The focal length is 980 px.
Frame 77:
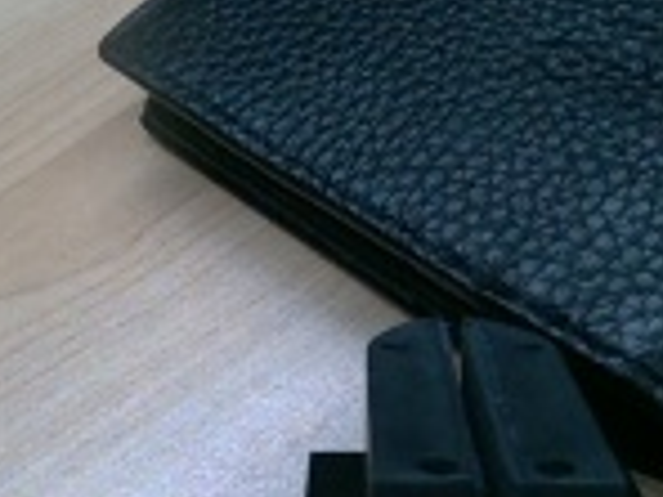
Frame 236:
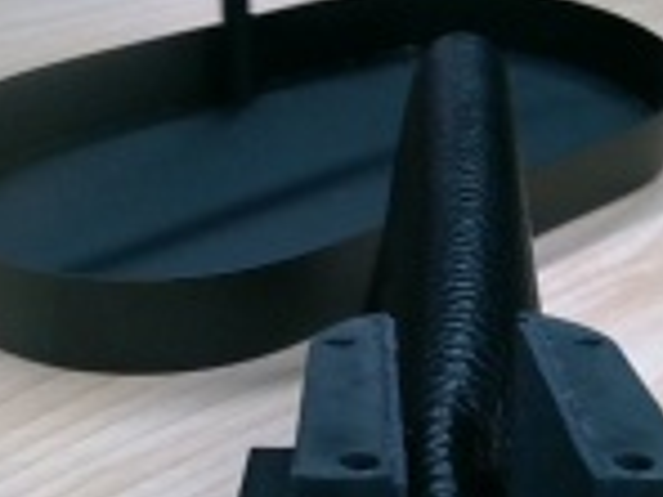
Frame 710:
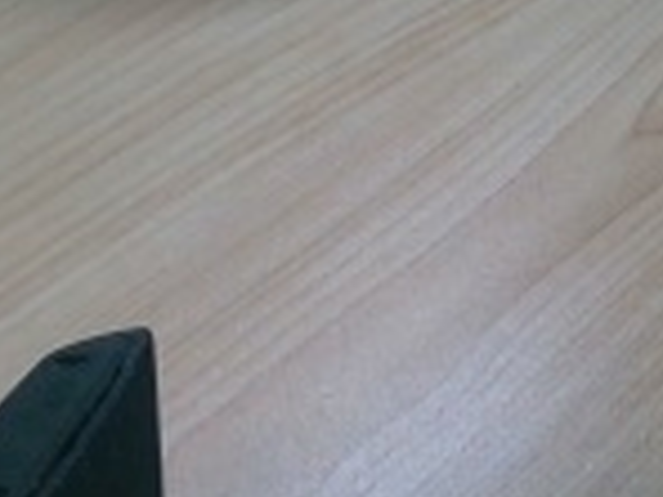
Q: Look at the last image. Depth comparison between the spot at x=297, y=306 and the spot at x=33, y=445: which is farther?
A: spot at x=297, y=306
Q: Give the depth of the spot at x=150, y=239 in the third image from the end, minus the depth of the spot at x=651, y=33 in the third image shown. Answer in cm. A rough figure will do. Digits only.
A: -8
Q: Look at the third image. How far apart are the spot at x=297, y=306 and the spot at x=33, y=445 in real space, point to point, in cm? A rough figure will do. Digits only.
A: 10
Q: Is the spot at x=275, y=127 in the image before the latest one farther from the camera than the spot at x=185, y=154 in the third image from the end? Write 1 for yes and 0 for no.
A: 1
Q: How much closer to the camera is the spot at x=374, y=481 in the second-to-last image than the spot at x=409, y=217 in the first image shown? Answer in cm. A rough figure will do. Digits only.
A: 2
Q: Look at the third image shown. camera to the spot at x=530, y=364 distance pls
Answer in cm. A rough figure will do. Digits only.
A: 16
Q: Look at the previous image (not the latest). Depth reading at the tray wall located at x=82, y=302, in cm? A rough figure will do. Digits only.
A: 25
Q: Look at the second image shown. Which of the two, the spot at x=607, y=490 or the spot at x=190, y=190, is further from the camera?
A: spot at x=190, y=190
